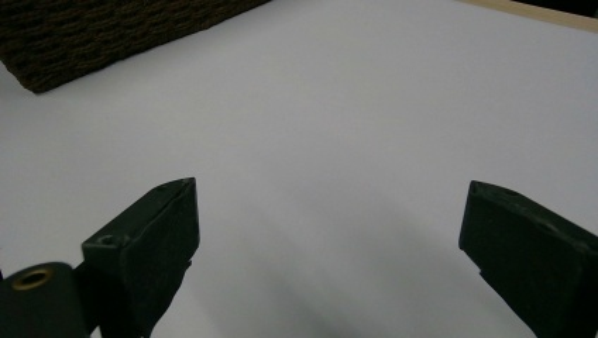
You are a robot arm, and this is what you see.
> So how far away from us is the spot at [545, 252] in this picture?
about 2.6 inches
> So how far away from us is the spot at [246, 71] in this picture?
about 12.1 inches
> So how far away from us is the spot at [120, 103] in this picture?
about 11.3 inches
> So how far away from us is the spot at [415, 44] in this picture?
about 12.4 inches
